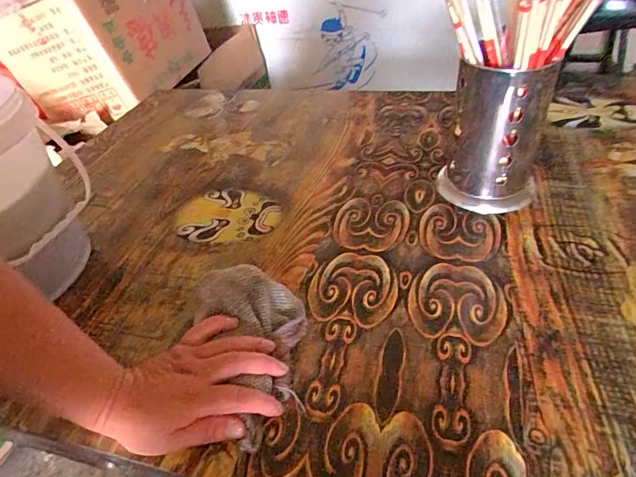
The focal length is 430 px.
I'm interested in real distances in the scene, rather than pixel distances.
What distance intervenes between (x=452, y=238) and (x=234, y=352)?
0.898 feet

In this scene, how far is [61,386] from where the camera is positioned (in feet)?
0.98

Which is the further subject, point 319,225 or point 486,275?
point 319,225

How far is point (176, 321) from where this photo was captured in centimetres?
42.5

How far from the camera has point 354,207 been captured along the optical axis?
1.784 feet

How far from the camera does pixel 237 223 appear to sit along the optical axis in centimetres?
54.4

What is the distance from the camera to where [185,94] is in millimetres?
933

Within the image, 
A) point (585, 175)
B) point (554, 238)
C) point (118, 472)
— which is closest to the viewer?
point (554, 238)

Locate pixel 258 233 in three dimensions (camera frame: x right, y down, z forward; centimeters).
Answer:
(-7.4, -0.6, 52.5)

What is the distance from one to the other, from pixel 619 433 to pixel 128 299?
0.46 meters

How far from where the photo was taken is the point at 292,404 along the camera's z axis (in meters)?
0.35

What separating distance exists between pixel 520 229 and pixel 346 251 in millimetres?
200

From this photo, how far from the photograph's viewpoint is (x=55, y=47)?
3.906 feet

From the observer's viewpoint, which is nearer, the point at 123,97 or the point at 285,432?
the point at 285,432

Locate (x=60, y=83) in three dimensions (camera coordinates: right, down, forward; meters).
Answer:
(-0.768, -0.463, 1.270)

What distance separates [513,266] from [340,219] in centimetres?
20.2

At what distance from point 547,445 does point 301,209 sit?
0.36 m

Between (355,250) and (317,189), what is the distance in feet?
0.43

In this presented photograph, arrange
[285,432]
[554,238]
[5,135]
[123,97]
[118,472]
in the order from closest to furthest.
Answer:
[285,432] → [5,135] → [554,238] → [118,472] → [123,97]

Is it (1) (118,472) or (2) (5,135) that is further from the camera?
(1) (118,472)

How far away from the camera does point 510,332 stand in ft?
1.25

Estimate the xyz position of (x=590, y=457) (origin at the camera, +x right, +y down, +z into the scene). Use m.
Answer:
(0.192, 0.154, 0.299)

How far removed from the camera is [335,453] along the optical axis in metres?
0.32
